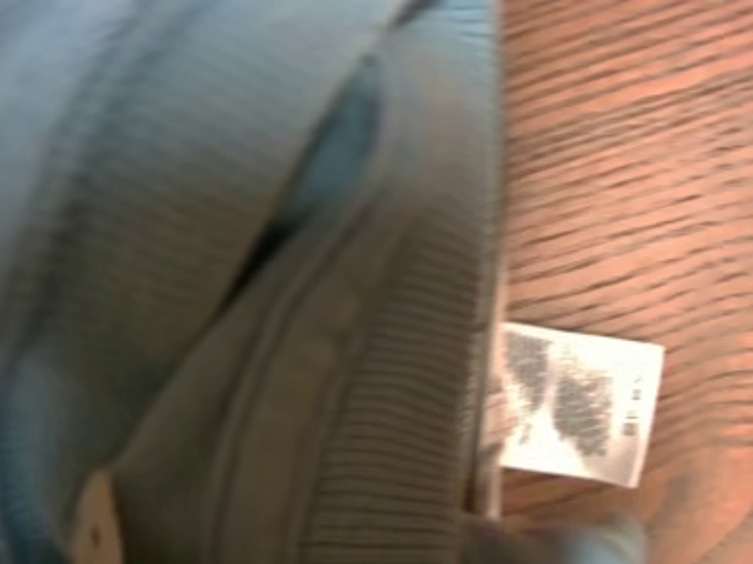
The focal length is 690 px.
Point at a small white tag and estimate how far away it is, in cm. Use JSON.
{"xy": [577, 377], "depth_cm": 16.3}
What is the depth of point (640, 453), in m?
0.168
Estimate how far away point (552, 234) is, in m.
0.163
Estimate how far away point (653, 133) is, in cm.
15.7
